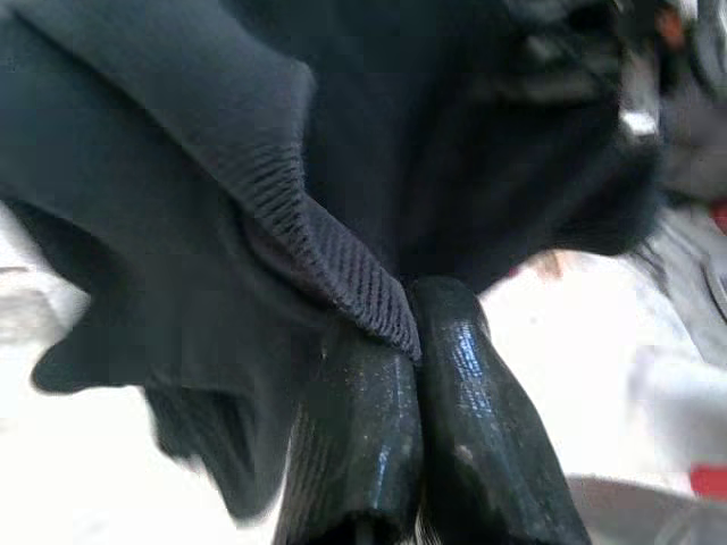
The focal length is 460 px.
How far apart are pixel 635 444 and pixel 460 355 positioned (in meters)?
1.056

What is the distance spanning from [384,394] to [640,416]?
109.5cm

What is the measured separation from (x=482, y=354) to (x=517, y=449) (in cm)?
1.4

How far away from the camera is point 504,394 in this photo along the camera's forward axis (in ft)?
0.197

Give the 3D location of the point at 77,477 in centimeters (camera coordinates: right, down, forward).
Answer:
(-43.1, 30.8, 67.8)

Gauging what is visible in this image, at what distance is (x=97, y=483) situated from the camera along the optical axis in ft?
2.235

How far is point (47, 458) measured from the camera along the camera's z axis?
68.1 cm

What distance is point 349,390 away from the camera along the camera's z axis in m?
0.058

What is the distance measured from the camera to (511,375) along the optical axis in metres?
0.065

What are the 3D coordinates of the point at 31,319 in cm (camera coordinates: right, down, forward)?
(-57.2, 8.4, 77.5)

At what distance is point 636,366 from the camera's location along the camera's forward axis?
101.2 centimetres

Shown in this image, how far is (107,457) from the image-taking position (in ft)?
2.297

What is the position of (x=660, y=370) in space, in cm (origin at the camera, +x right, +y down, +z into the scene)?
(65.4, 22.5, 102.4)

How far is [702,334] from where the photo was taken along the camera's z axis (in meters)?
1.105

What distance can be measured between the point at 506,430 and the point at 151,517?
0.789 metres

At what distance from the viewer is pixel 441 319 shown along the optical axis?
6.9 cm
